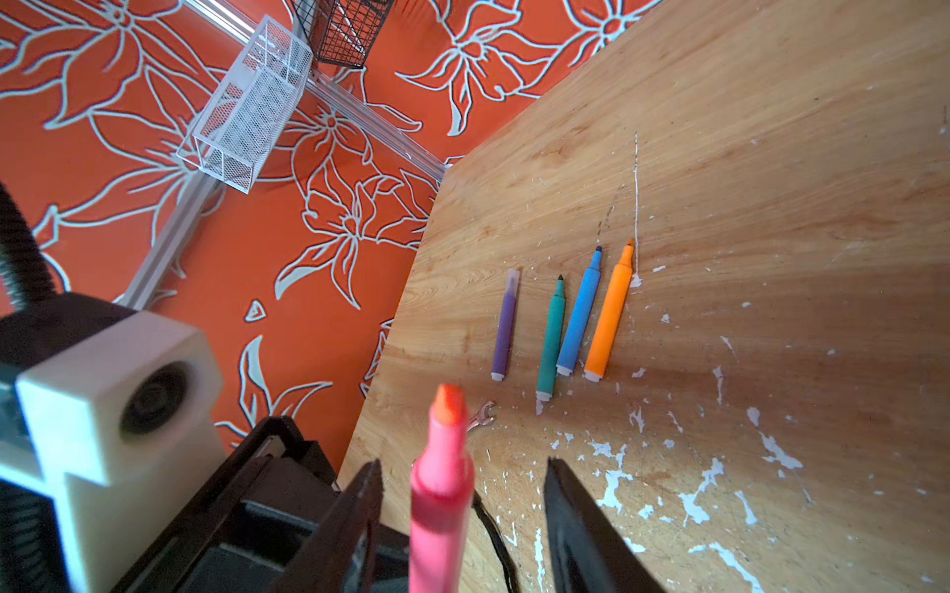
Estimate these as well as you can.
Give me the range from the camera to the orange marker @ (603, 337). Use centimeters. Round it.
28
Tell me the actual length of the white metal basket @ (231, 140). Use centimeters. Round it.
28
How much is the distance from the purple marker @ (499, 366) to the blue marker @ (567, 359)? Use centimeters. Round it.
9
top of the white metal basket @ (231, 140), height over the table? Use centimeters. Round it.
46
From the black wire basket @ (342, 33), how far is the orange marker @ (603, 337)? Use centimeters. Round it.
68
